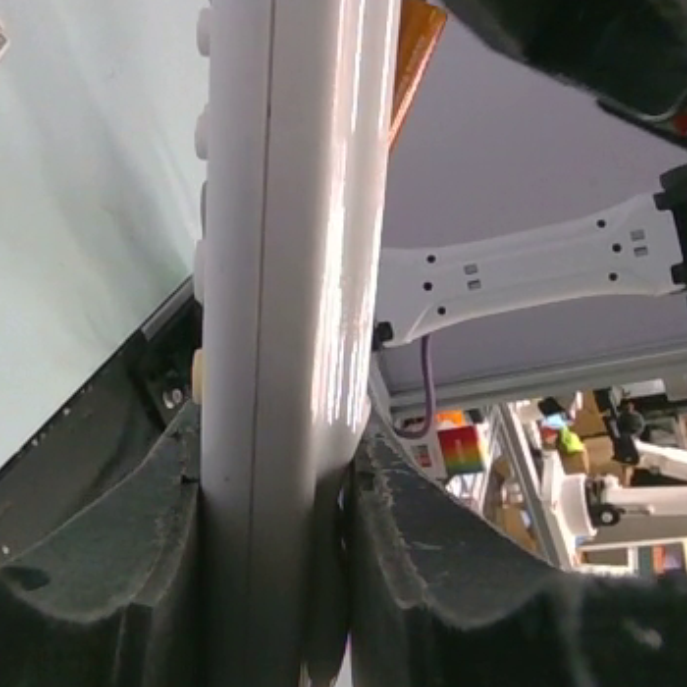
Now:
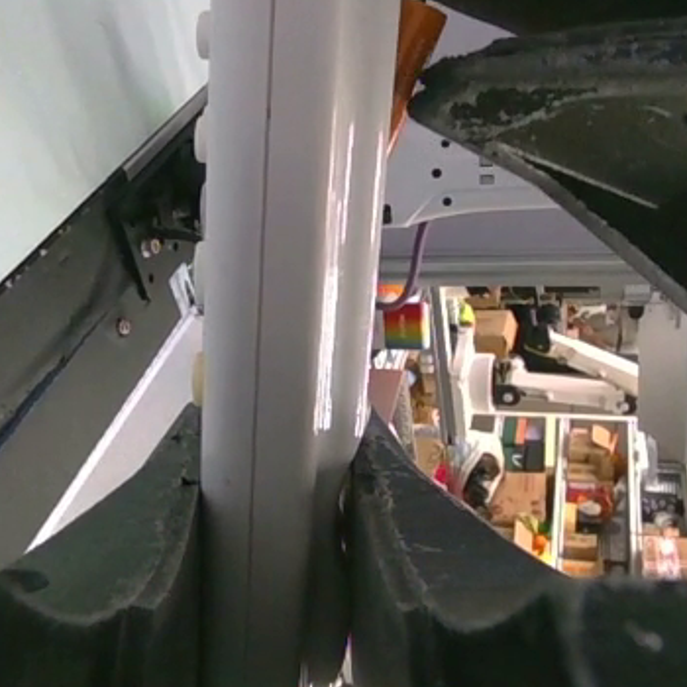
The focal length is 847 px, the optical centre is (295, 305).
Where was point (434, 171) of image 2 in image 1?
[425, 284]
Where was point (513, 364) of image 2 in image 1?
[606, 481]
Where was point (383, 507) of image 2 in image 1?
on the gripper
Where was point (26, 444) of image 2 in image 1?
hidden
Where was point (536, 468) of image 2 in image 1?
hidden
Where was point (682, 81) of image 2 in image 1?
moved
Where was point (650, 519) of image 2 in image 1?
out of view
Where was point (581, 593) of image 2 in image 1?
on the gripper
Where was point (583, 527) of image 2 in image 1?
out of view
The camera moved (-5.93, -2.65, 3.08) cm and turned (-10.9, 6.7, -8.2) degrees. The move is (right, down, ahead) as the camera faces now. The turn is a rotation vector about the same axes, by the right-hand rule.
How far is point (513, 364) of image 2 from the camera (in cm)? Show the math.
In image 1: (606, 481)
Lens distortion: small
Corrected for the turn = (606, 481) rotated by (10.9, -6.7, 8.2) degrees = (477, 348)
Shift in x = 477 - 513 = -36 px
Pixels from centre = 477 - 295 = 182 px
Depth = (focal length × move right - pixels from centre × move ahead) / shift = (847 × (-5.93) - 182 × 3.08) / (-36) = (-5022.71 - 560.56) / (-36) = -5583.27 / (-36) = 155.1 cm
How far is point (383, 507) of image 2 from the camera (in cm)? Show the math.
In image 1: it moves with the camera, so can't triangulate
Depth ≈ 9.6 cm
